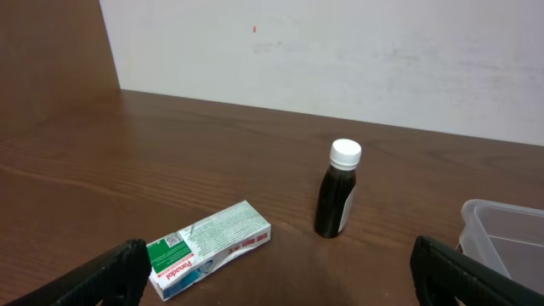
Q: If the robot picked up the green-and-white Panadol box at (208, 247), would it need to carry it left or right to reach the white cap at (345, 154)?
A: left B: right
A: B: right
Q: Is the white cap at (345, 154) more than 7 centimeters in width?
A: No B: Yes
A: A: No
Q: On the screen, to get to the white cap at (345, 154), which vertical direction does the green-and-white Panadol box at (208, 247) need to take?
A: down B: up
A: B: up
